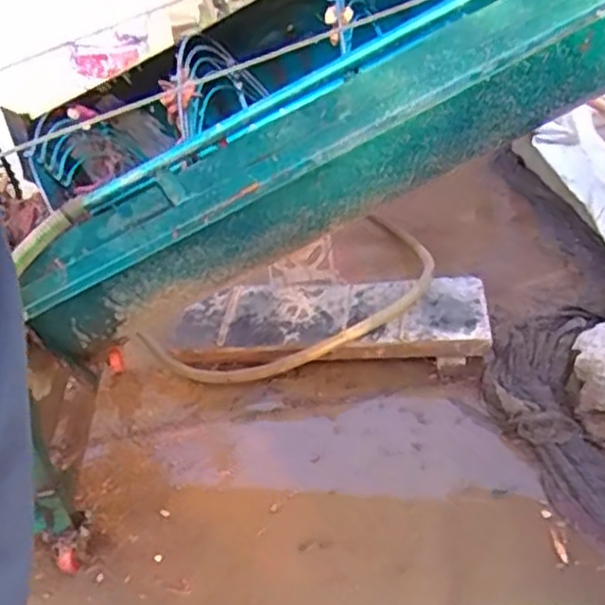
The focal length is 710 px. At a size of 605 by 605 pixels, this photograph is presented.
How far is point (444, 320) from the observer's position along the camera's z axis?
1854mm

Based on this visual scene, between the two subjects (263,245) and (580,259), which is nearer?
(263,245)

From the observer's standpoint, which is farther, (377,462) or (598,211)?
(598,211)

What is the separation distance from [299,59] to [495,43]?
65.2 centimetres

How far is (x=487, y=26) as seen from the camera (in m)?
1.154

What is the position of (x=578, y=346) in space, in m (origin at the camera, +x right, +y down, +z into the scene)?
(0.671, 0.107, 1.684)

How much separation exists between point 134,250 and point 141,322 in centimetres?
23.4

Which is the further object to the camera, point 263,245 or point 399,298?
point 399,298

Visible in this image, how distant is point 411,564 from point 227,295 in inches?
38.53

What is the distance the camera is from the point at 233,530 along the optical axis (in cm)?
151.5

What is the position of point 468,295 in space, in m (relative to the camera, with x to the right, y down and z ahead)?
(0.464, -0.020, 1.957)

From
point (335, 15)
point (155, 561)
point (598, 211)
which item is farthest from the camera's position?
point (598, 211)

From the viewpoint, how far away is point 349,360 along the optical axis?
1.911 m

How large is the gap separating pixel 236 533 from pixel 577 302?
1.200m

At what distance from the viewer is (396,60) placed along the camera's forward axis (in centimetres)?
114.3

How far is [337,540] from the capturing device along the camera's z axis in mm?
1498

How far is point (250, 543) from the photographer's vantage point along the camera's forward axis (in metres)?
1.488

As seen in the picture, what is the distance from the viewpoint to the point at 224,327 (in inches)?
79.15

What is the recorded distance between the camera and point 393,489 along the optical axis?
5.330 ft

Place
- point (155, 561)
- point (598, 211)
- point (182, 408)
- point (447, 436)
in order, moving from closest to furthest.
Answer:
point (155, 561) → point (447, 436) → point (182, 408) → point (598, 211)

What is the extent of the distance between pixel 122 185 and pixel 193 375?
0.824 metres

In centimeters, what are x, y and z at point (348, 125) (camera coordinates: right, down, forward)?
(7.6, -29.2, 117.1)

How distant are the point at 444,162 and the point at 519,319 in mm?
876
